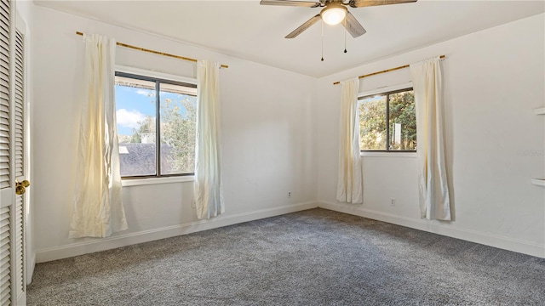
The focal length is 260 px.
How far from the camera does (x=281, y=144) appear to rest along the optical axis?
506 centimetres

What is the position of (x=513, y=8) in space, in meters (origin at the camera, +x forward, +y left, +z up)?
(2.87, -2.62, 1.58)

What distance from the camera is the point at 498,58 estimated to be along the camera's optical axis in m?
3.29

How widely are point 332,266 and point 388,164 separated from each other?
2.37 m

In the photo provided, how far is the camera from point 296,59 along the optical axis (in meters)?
4.49

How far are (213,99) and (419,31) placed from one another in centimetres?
293

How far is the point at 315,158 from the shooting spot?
5.57m

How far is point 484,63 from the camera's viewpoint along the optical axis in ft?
11.1

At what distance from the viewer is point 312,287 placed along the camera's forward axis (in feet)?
7.60

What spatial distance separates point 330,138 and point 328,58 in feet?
5.34

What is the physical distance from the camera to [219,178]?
3.97 metres

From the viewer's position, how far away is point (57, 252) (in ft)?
9.55

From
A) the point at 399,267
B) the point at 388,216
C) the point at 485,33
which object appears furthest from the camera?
the point at 388,216

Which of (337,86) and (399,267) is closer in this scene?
(399,267)

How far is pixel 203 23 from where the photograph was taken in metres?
3.22

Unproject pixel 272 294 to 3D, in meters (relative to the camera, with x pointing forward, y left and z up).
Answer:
(2.21, 0.00, -1.18)

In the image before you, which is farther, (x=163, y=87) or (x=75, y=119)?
(x=163, y=87)

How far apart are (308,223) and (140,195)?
2.58 metres

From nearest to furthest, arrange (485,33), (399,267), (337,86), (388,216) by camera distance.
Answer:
(399,267) → (485,33) → (388,216) → (337,86)

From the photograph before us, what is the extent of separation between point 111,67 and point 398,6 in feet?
10.9

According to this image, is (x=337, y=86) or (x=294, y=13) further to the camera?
(x=337, y=86)

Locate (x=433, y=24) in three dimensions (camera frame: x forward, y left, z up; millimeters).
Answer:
(3199, -1944, 1562)

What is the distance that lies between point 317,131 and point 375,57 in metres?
1.82
